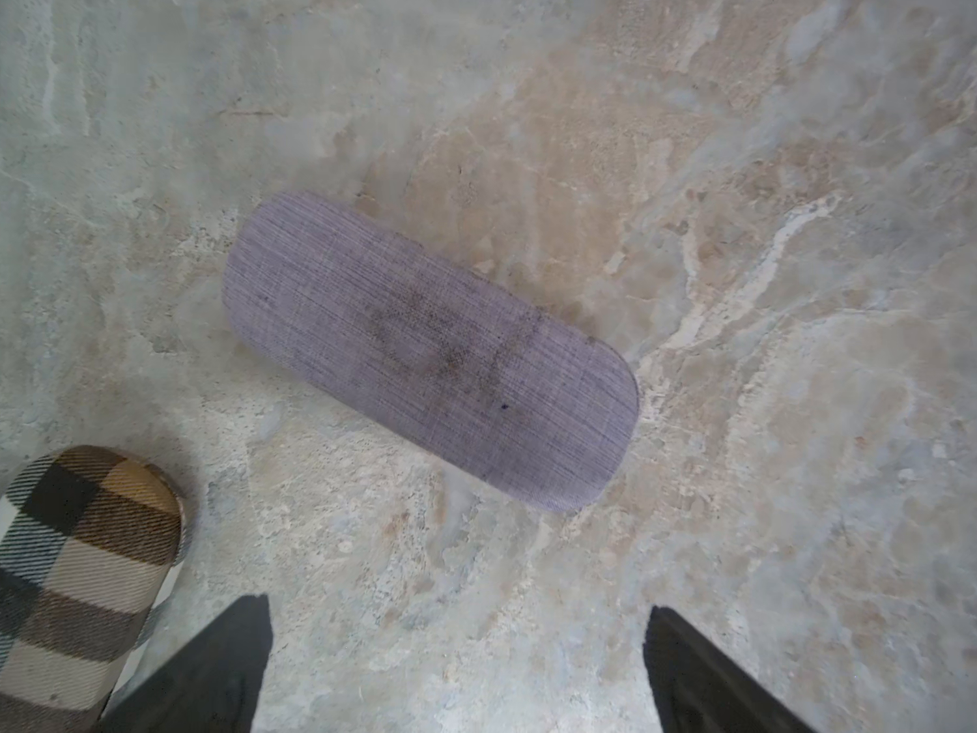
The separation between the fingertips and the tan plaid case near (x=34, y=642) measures 0.150 m.
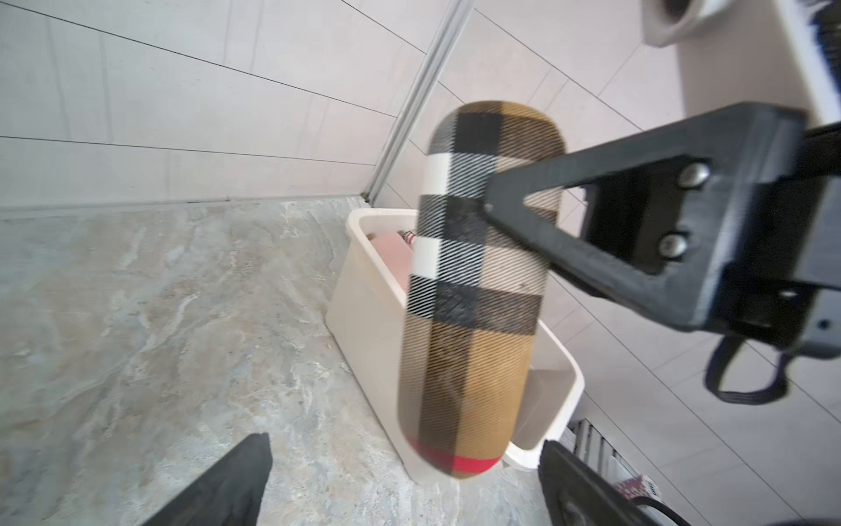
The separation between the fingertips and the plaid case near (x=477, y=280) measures 0.059 m.
